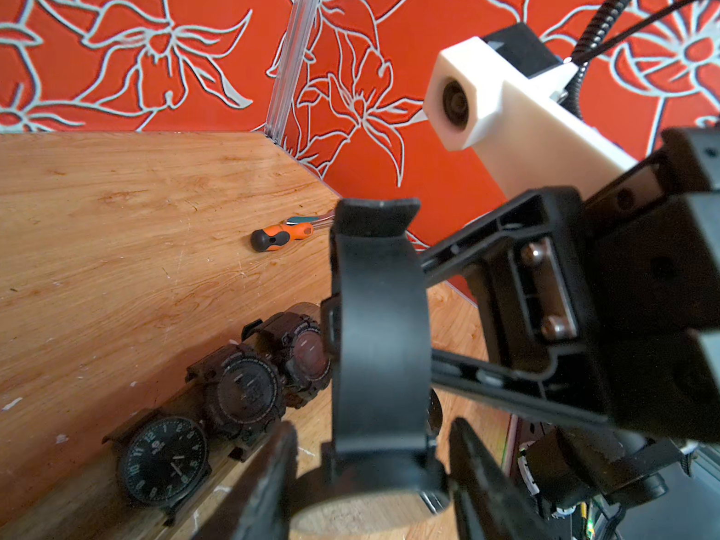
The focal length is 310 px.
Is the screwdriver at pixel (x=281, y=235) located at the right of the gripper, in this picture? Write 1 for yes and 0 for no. 0
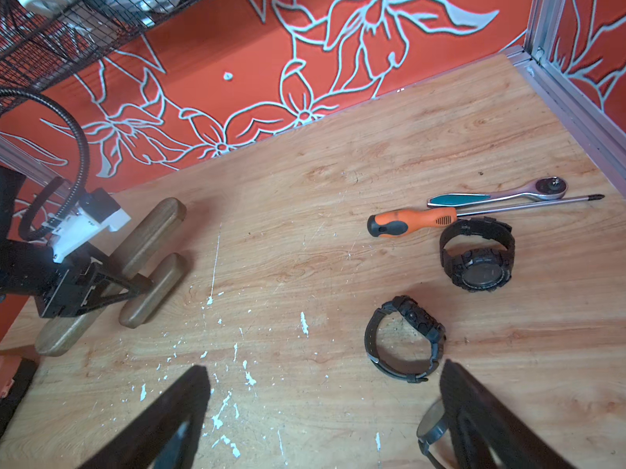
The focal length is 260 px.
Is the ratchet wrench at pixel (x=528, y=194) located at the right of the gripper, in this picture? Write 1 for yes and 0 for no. 1
